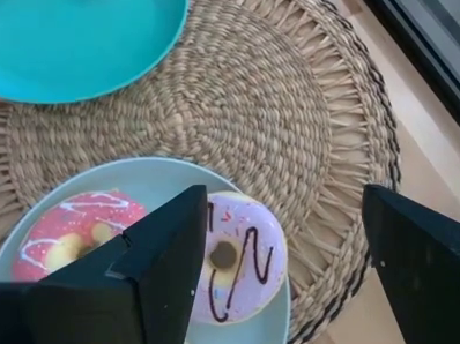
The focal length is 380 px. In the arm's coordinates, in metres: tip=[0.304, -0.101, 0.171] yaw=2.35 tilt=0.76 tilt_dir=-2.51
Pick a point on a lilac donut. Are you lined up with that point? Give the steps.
Lilac donut: pixel (236, 256)
Spot straight below the gripper: (244, 252)
Gap right in the picture ≈ -0.005 m
Gap up in the picture ≈ -0.002 m
Picture right, in the arm's axes = (cos(yaw), sin(yaw)) = (cos(2.35), sin(2.35)) = (-0.703, 0.711)
Picture up, in the arm's axes = (-sin(yaw), cos(yaw)) = (-0.711, -0.703)
Move = gap right · picture right + gap up · picture up = -0.005 · (-0.703, 0.711) + (-0.002) · (-0.711, -0.703) = (0.005, -0.002) m
Goal = tip + move = (0.304, -0.101) + (0.005, -0.002) = (0.309, -0.103) m
Distance to move = √(0.005² + (-0.002)²) = 0.005 m
Lined up (within 0.02 m)? 0.005 < 0.02, so yes
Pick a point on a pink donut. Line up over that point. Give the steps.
Pink donut: pixel (75, 238)
Spot straight below the gripper: (244, 252)
Gap right in the picture ≈ -0.103 m
Gap up in the picture ≈ 0.007 m
Picture right, in the arm's axes = (cos(yaw), sin(yaw)) = (cos(2.35), sin(2.35)) = (-0.703, 0.711)
Picture up, in the arm's axes = (-sin(yaw), cos(yaw)) = (-0.711, -0.703)
Move = gap right · picture right + gap up · picture up = -0.103 · (-0.703, 0.711) + 0.007 · (-0.711, -0.703) = (0.067, -0.078) m
Goal = tip + move = (0.304, -0.101) + (0.067, -0.078) = (0.371, -0.179) m
Distance to move = √(0.067² + (-0.078)²) = 0.103 m
Already lined up (within 0.02 m)? 0.103 ≥ 0.02, so no
